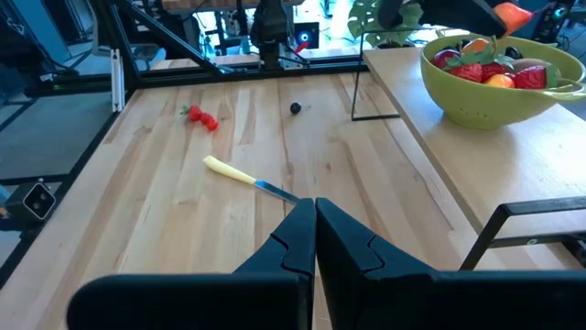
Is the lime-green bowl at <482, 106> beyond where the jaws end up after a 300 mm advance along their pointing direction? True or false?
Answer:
false
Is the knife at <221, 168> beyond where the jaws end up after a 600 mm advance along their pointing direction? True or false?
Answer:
false
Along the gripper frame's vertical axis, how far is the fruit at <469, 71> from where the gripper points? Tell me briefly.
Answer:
The gripper should go 3.8 cm up.
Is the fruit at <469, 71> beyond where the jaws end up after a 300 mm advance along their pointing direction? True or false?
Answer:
false
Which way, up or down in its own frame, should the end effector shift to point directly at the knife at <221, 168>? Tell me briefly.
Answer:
You'd move down.
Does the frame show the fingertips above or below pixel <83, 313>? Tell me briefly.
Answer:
In the frame, the fingertips are above pixel <83, 313>.
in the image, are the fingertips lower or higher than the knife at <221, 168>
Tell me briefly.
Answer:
In the image, the fingertips appear lower than the knife at <221, 168>.
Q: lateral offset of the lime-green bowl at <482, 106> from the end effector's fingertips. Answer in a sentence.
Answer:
The sideways correction needed to align the end effector with the lime-green bowl at <482, 106> is 17.9 cm right.
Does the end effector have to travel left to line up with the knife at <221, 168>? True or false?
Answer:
true
